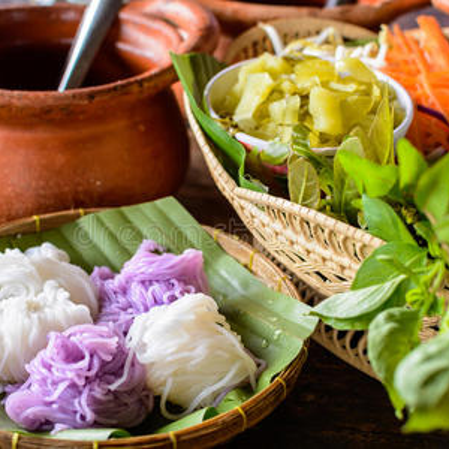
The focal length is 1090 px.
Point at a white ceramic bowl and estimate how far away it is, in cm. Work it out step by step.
Location: (231, 78)
Edges: (204, 98), (413, 114)
Apparent size = sqrt((413 - 204)^2 + (114 - 98)^2) = 210 px
Actual size: about 13.0 cm
Distance from the camera = focal length * actual size / apparent size = 1090 * 13.0 / 210 = 67.5 cm
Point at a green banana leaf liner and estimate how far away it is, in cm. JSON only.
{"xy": [96, 249], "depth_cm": 64.8}
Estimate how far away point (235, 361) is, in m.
0.554
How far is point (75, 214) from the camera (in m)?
0.651
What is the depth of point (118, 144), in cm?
66.6
